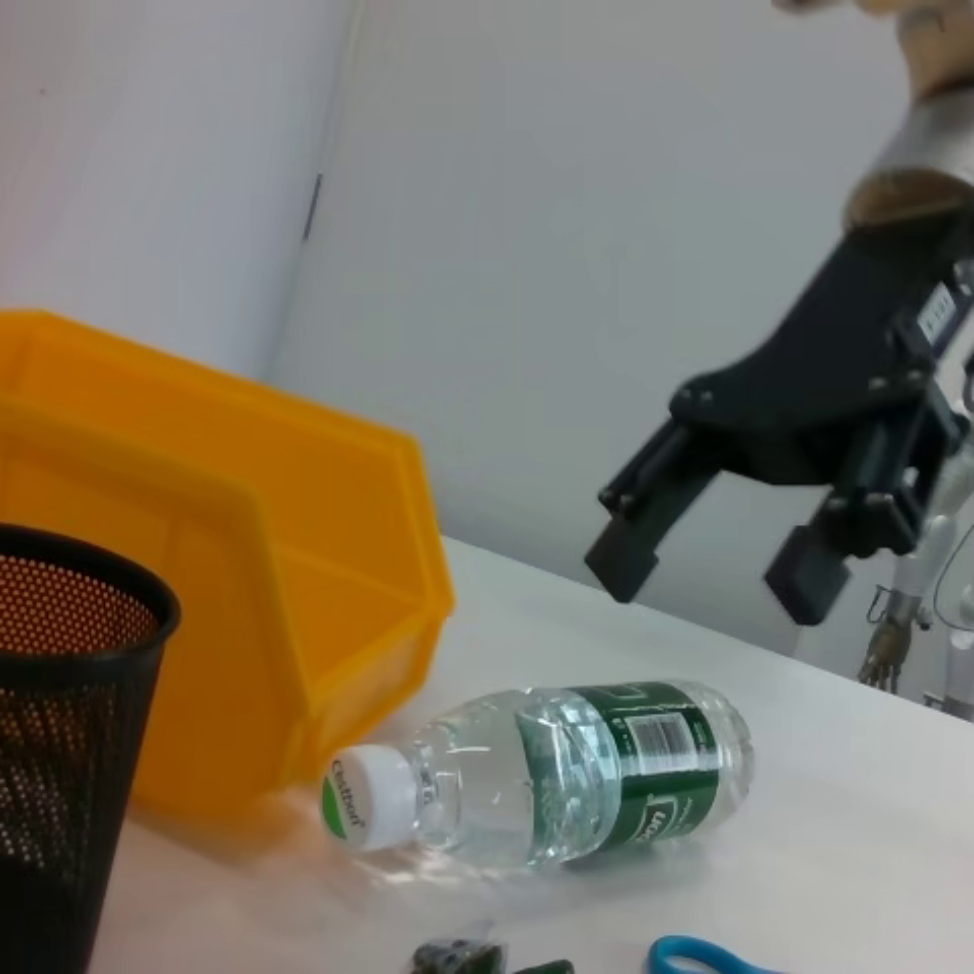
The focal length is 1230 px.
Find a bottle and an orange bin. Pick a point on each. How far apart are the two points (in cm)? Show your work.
Bottle: pixel (526, 776), depth ~ 41.4 cm
Orange bin: pixel (47, 451), depth ~ 38.9 cm
Gap across the image ~ 18.6 cm
Depth gap = 41.4 - 38.9 = 2.5 cm
Straight-line distance = sqrt(gap across the image**2 + depth gap**2) = sqrt(18.6**2 + 2.5**2) = 18.8 cm
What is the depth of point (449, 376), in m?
0.86
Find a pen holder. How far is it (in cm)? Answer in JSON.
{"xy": [3, 770], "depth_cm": 27.4}
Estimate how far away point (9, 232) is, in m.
0.55
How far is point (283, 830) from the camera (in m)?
0.42
